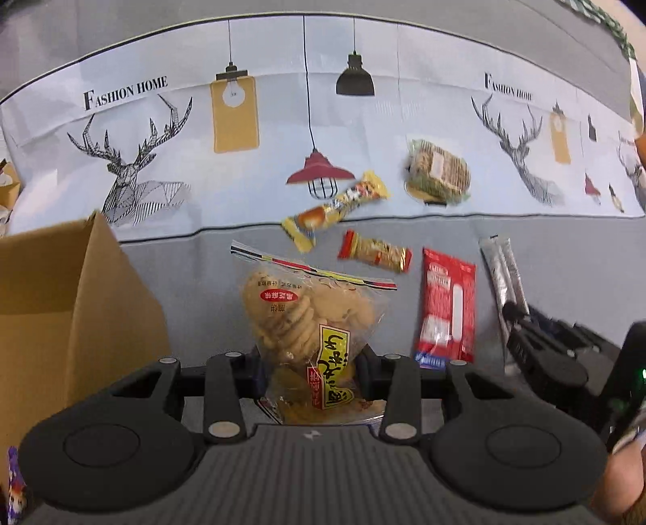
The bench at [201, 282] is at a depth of 24.0 cm.
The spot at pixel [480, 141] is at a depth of 37.0 cm.
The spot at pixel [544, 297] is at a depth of 25.9 cm.
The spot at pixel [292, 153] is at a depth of 32.9 cm.
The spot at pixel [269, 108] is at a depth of 32.7 cm.
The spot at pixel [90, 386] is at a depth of 9.1 cm.
